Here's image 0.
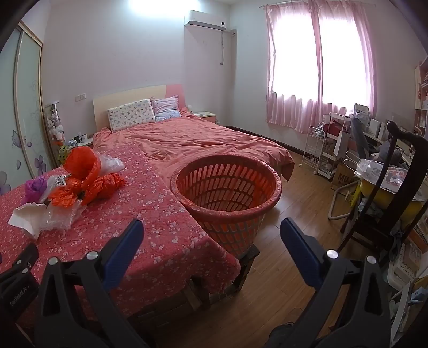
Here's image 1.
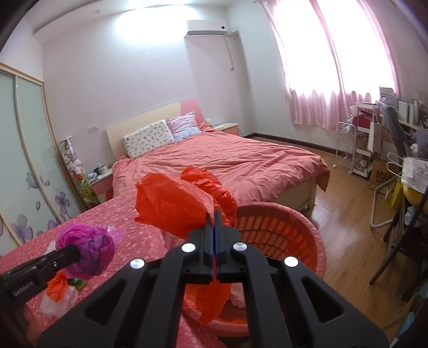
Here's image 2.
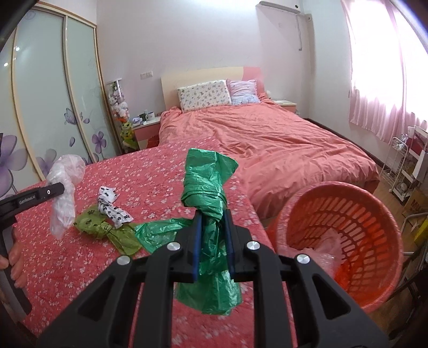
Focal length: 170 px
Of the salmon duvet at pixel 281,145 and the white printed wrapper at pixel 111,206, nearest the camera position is the white printed wrapper.
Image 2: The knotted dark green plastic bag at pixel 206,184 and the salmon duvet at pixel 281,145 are 1.0 metres apart.
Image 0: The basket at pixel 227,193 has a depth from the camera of 0.6 metres.
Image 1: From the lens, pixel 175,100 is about 2.4 metres away.
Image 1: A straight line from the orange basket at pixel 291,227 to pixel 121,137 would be 2.4 metres long.
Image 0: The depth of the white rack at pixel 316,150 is 2.0 metres.
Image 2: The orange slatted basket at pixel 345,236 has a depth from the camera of 0.3 metres.
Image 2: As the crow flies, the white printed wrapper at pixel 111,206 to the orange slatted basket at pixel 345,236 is 0.5 metres.
